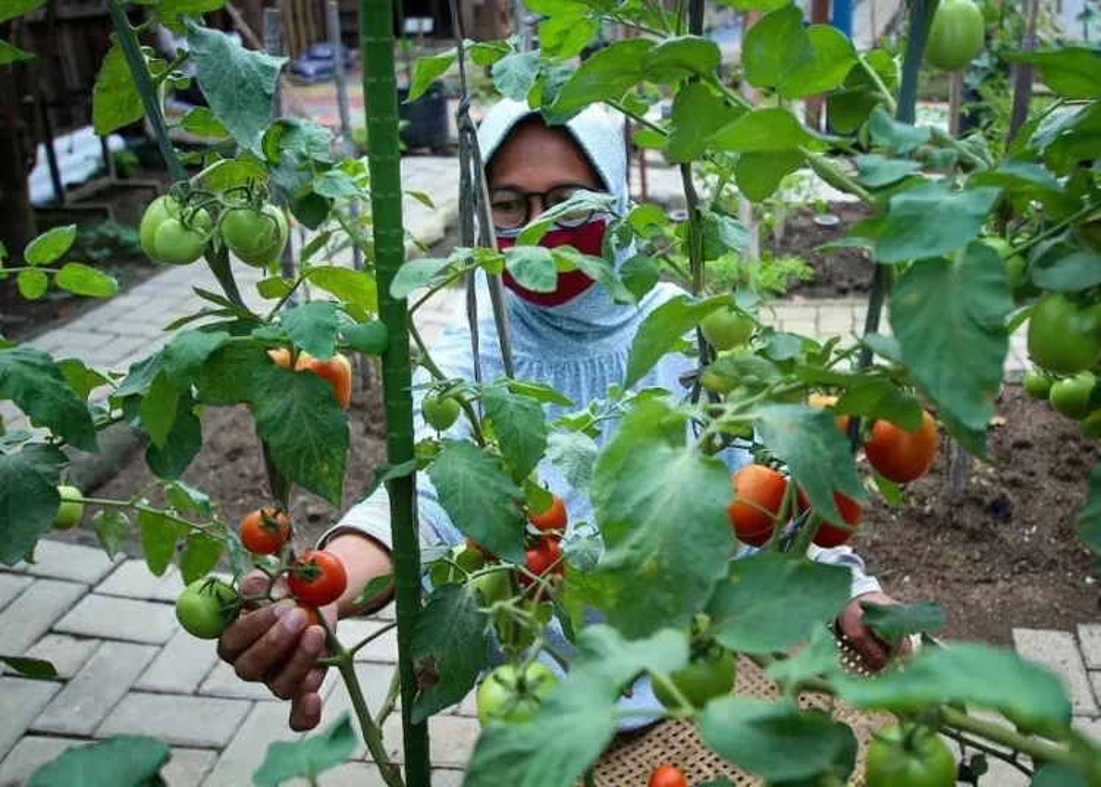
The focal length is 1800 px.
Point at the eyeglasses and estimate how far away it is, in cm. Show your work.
Position in the image: (521, 206)
Edges: (491, 207), (592, 210)
Size in pixels = √((592 - 491)² + (210 - 207)²) = 101 px
Actual size ≈ 12.0 cm
Depth = focal length × actual size / size in pixels = 1800 × 12.0 / 101 = 213.9 cm
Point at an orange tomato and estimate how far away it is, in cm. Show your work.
Position in the image: (756, 502)
Edges: (749, 543), (762, 466)
Size in pixels = √((762 - 749)² + (543 - 466)²) = 78 px
Actual size ≈ 6.1 cm
Depth = focal length × actual size / size in pixels = 1800 × 6.1 / 78 = 140.8 cm
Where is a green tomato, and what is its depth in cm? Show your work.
Position in the image: (514, 693)
Edges: (479, 709), (557, 676)
Size in pixels = √((557 - 479)² + (709 - 676)²) = 85 px
Actual size ≈ 6.2 cm
Depth = focal length × actual size / size in pixels = 1800 × 6.2 / 85 = 131.3 cm
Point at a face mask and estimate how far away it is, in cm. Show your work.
Position in the image: (568, 278)
Edges: (520, 297), (607, 222)
Size in pixels = √((607 - 520)² + (297 - 222)²) = 115 px
Actual size ≈ 13.4 cm
Depth = focal length × actual size / size in pixels = 1800 × 13.4 / 115 = 209.7 cm
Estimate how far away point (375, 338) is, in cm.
144.3
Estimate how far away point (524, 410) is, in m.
1.450
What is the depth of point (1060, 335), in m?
1.294
